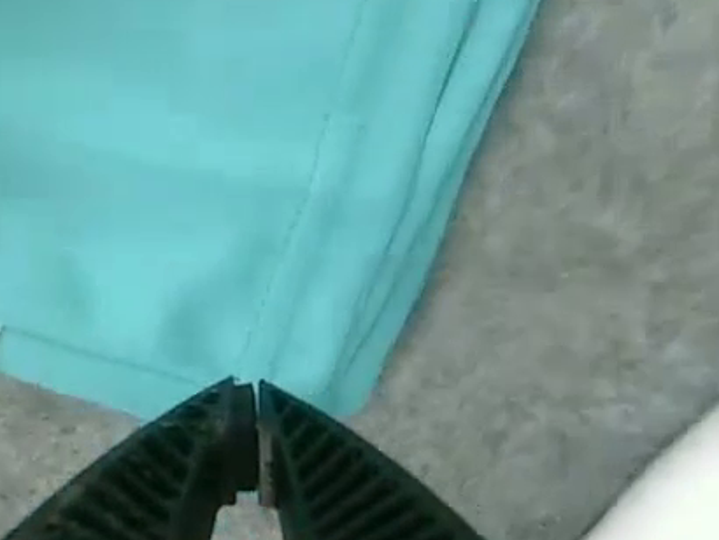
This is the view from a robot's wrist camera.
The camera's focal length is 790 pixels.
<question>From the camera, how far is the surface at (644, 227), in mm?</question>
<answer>167</answer>
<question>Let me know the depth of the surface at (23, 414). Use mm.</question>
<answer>185</answer>
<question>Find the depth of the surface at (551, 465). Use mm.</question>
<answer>187</answer>
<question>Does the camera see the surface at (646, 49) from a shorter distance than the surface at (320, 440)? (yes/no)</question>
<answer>No</answer>
